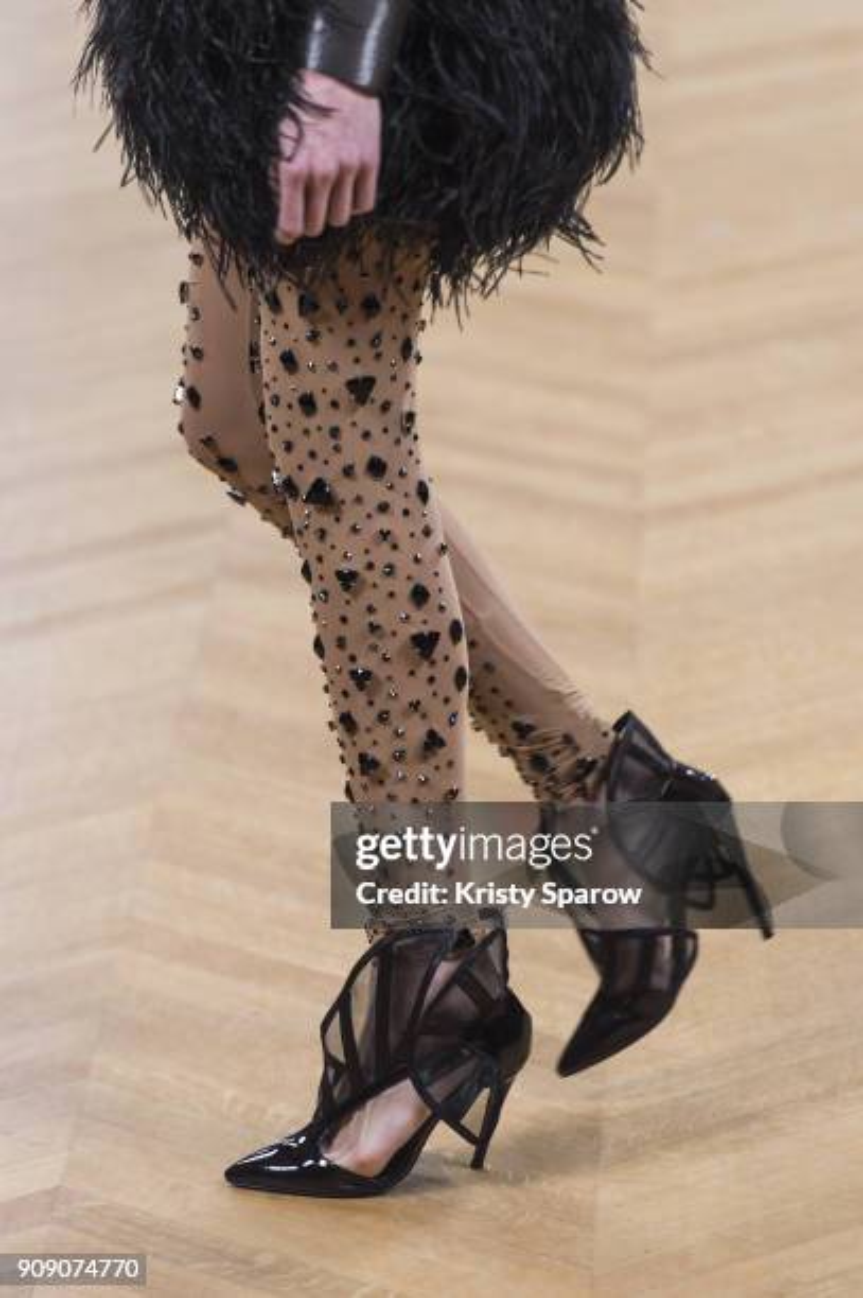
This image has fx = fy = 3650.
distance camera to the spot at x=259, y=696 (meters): 2.9
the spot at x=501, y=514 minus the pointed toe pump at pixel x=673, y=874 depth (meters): 0.6
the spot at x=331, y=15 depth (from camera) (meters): 2.1
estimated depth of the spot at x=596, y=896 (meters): 2.5
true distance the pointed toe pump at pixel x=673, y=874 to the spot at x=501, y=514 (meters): 0.7
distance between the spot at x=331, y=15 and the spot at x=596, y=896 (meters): 0.7
